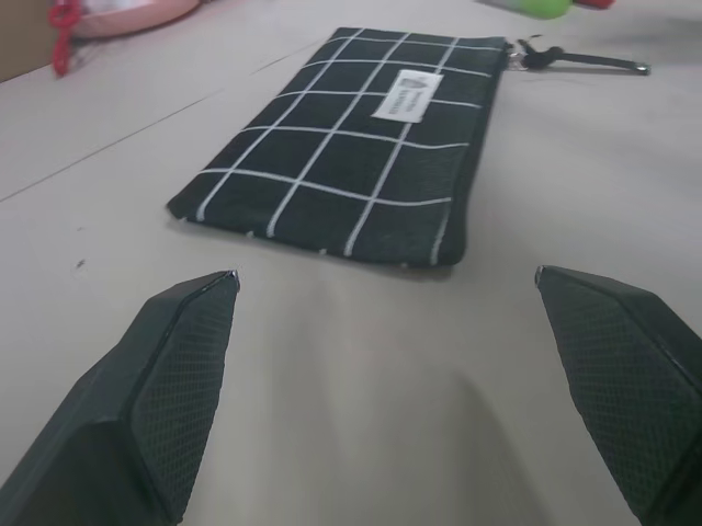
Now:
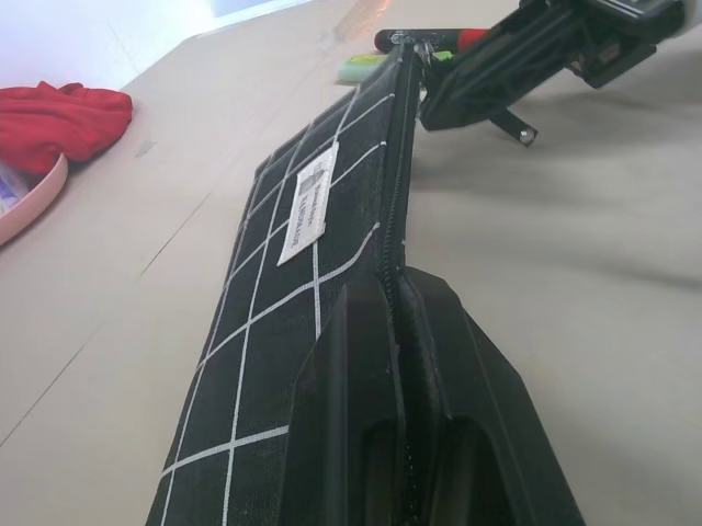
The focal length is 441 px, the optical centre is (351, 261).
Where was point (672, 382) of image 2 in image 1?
[636, 196]
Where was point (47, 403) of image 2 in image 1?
[174, 126]
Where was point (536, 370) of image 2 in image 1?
[547, 174]
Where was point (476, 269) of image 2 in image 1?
[528, 121]
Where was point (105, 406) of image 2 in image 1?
[220, 134]
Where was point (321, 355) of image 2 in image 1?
on the gripper
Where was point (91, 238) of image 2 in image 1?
[218, 46]
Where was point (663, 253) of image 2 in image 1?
[670, 141]
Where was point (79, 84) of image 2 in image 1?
out of view
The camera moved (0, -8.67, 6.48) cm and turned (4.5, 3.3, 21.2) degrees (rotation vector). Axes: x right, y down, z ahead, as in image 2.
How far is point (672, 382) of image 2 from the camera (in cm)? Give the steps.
Same point in image 1: (636, 196)
Lens distortion: small
Without the rotation = (636, 196) rotated by (-4.5, -3.3, -21.2) degrees = (563, 143)
Shift in y = 143 - 382 = -239 px
Pixels from centre = 143 - 261 = -118 px
Depth = (focal length * move down - pixels from centre * move ahead) / shift = (441 * (-8.67) - (-118) * 6.48) / (-239) = (-3823.47 - (-764.64)) / (-239) = -3058.83 / (-239) = 12.8 cm
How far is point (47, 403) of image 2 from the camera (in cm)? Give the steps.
Same point in image 1: (174, 126)
Lens distortion: small
Without the rotation = (174, 126) rotated by (-4.5, -3.3, -21.2) degrees = (116, 237)
Shift in y = 237 - 403 = -166 px
Pixels from centre = 237 - 261 = -24 px
Depth = (focal length * move down - pixels from centre * move ahead) / shift = (441 * (-8.67) - (-24) * 6.48) / (-166) = (-3823.47 - (-155.52)) / (-166) = -3667.95 / (-166) = 22.1 cm
